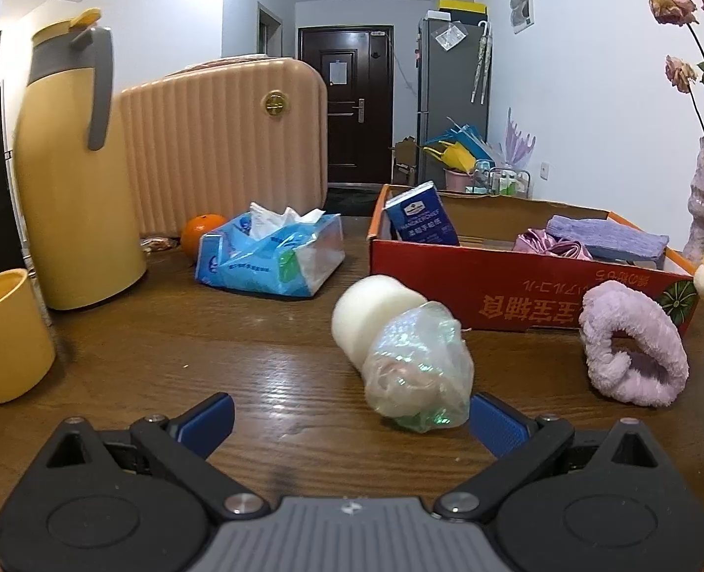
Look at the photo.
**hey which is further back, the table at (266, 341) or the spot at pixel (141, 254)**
The spot at pixel (141, 254) sits farther back.

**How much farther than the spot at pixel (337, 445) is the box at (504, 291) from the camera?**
3.1in farther.

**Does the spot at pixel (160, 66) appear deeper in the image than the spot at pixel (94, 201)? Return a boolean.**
True

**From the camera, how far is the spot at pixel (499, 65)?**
The spot at pixel (499, 65) sits about 86.8in away.

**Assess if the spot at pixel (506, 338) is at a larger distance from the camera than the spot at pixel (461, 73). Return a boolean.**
False

